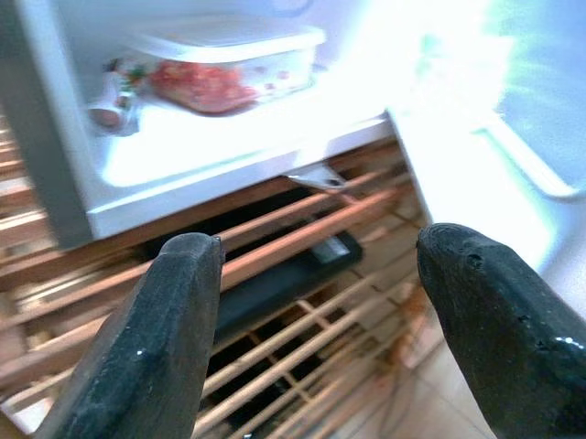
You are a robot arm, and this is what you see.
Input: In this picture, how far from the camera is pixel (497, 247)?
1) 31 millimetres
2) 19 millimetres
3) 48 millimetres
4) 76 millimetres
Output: 4) 76 millimetres
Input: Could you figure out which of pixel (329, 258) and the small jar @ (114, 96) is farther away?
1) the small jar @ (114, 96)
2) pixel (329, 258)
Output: 2) pixel (329, 258)
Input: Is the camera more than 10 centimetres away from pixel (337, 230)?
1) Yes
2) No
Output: 1) Yes
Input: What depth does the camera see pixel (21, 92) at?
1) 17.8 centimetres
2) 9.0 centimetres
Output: 1) 17.8 centimetres
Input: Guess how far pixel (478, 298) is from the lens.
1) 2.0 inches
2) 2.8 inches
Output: 2) 2.8 inches
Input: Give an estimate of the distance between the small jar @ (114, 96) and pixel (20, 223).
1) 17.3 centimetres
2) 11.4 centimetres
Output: 2) 11.4 centimetres
